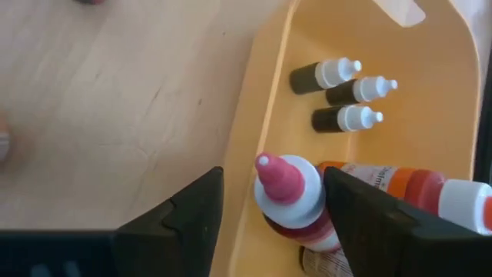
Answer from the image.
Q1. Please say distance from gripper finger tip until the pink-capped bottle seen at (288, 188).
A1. 0.024 m in a straight line.

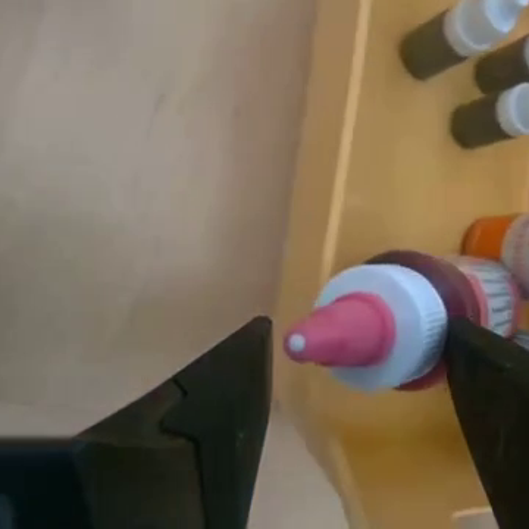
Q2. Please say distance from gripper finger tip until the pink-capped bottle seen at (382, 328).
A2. 0.018 m in a straight line.

